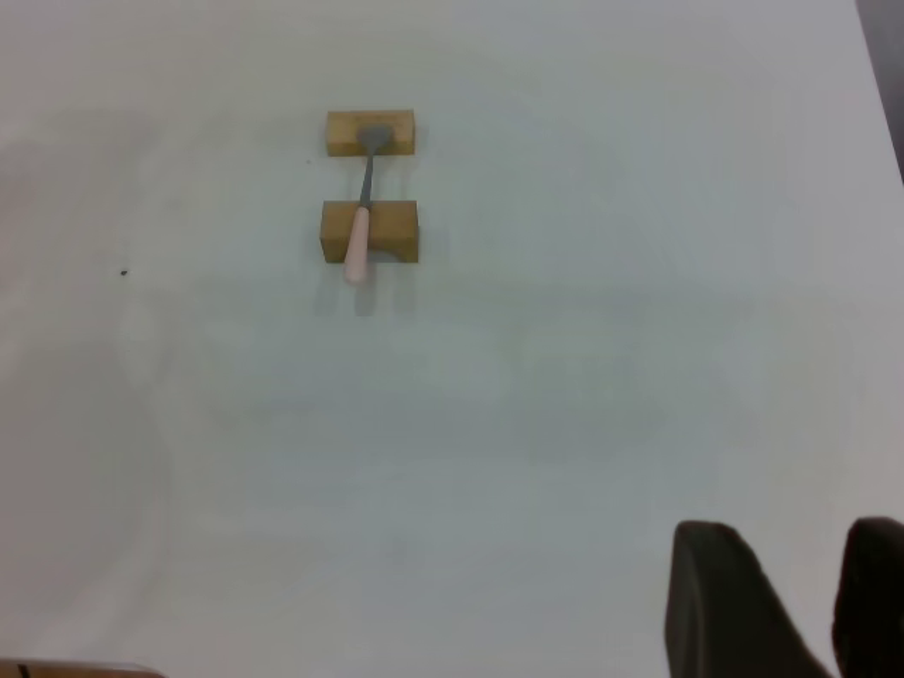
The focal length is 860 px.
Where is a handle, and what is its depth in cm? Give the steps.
Position in the image: (356, 254)
Edges: (355, 283), (359, 207)
Apparent size = sqrt((359 - 355)^2 + (283 - 207)^2) = 76 px
Real size: about 4.9 cm
Depth = focal length * real size / apparent size = 860 * 4.9 / 76 = 55.4 cm
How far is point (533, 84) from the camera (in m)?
0.625
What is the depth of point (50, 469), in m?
0.492
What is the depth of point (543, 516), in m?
0.472
